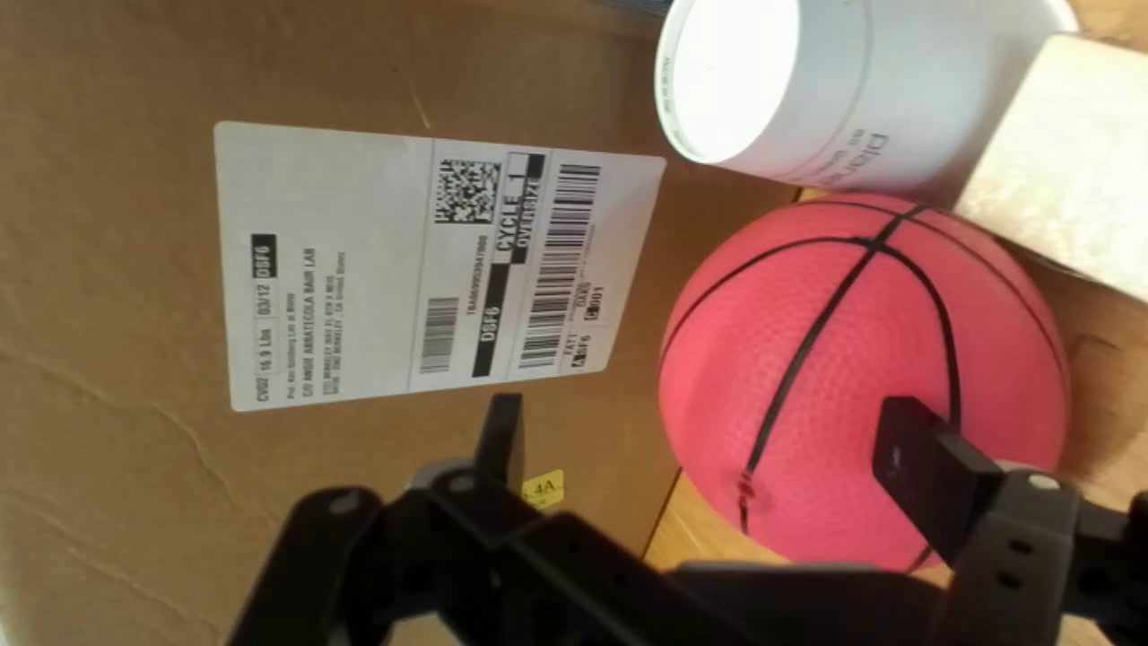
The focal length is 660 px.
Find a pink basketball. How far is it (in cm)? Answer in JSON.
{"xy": [858, 303], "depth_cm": 16.8}
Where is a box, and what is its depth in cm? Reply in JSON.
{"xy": [153, 478], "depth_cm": 22.9}
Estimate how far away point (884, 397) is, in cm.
15.7
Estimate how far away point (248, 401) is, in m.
0.229
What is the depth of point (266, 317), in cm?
21.5
